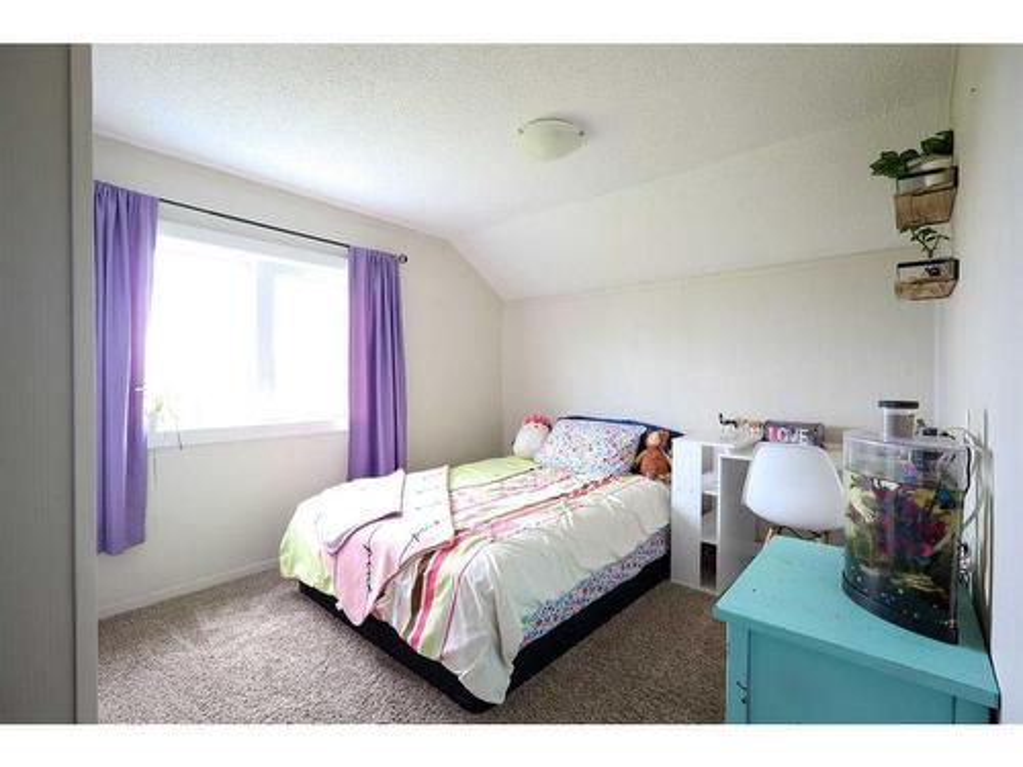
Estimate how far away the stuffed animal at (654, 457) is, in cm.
289.8
